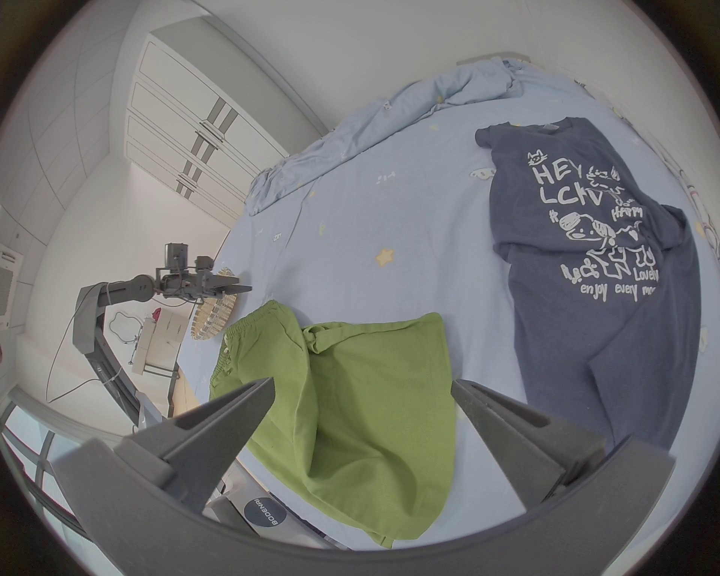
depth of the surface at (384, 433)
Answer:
7.7 in
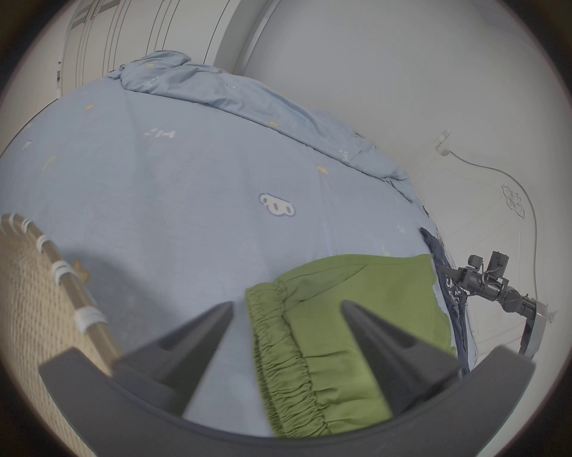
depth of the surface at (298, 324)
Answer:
4.2 in
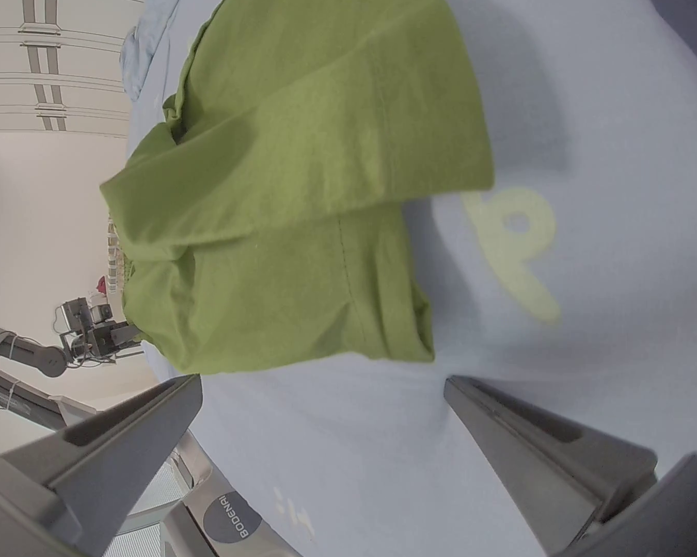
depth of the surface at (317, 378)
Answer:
5.0 in
